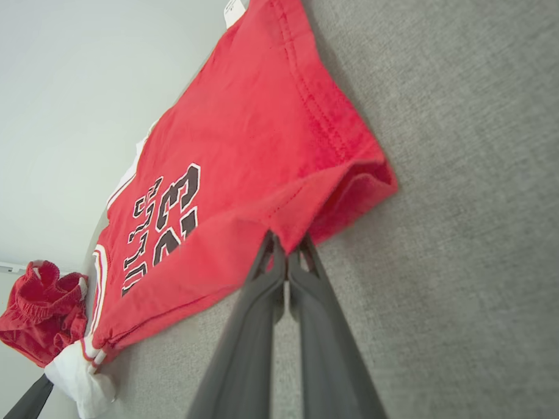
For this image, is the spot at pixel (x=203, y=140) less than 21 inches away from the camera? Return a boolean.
True
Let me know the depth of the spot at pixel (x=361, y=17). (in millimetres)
159 millimetres.
